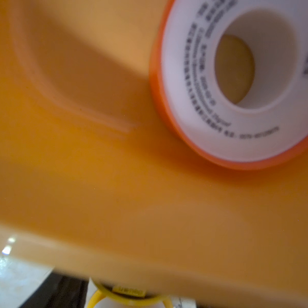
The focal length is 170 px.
[request] What's the distance between the spot at pixel (x=58, y=281) and the spot at pixel (x=210, y=158), in cm?
[reply] 7.3
[request] What's the distance between the spot at pixel (x=264, y=39) and the spot at pixel (x=266, y=52), in cm?
[reply] 0.5
[request] What's the distance between the spot at pixel (x=262, y=105) and the spot at pixel (x=189, y=102), in cm?
[reply] 3.0
[request] what depth is the spot at pixel (x=58, y=281) at
Report lengths in cm.
[reply] 6.4
[request] Tell me the distance from the camera to the spot at pixel (x=266, y=52). Report lengths in cm.
[reply] 7.6
[request] How far back from the lens is the spot at pixel (x=189, y=102), in cm?
[reply] 6.4
[request] Is the spot at pixel (x=264, y=39) less than 10 centimeters away from where the picture was taken? Reply YES or NO.
[reply] YES
